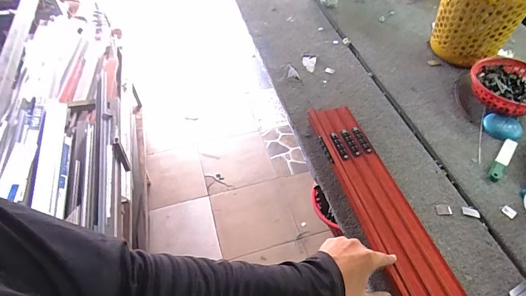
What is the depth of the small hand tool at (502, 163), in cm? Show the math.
Opposite edges: (512, 140), (491, 181)
Physical span parallel to the image plane ≈ 10.1 cm
Span in pixels = √((512 − 491)² + (181 − 140)²) = 46 px
Focal length ≈ 330 px
Depth = focal length × physical span / span in pixels = 330 × 10.1 / 46 = 72.5 cm
